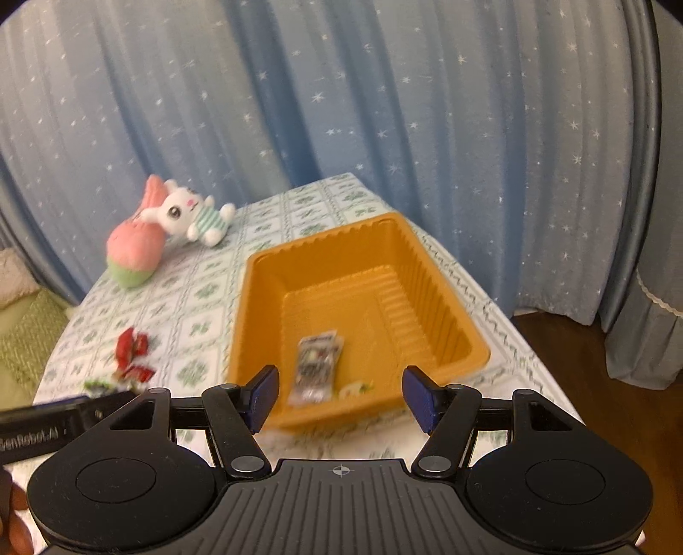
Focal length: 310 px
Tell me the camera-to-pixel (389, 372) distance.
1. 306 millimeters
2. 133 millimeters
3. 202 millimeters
1.
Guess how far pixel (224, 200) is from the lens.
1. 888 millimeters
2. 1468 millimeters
1.
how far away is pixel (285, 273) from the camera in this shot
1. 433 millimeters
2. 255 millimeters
1.
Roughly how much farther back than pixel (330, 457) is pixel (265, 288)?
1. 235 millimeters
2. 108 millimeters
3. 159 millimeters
3.
